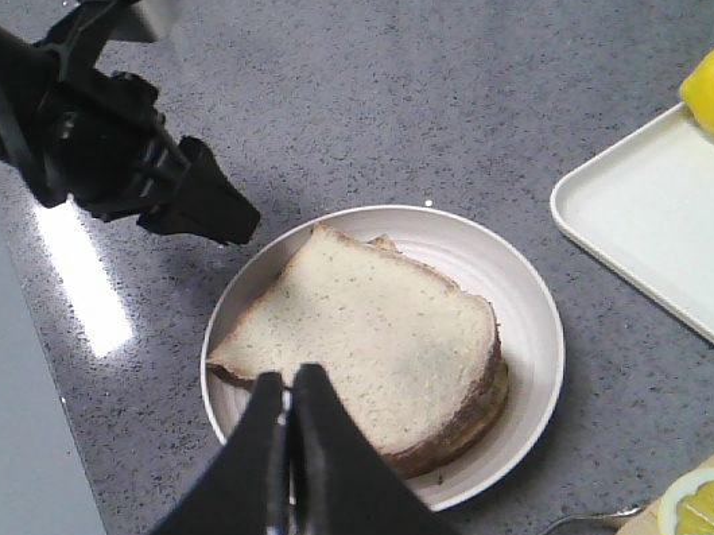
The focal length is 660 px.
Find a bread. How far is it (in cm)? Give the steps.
Position in the image: (404, 344)
Edges: (267, 288), (499, 413)
Span in the image = sqrt((499 - 267)^2 + (413 - 288)^2) = 264 px
Actual span: about 14.1 cm
Depth = focal length * actual span / span in the image = 660 * 14.1 / 264 = 35.2 cm
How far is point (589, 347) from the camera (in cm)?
36.3
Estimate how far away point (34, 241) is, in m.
0.530
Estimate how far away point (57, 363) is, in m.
0.442
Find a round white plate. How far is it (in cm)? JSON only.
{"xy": [468, 252], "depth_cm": 40.7}
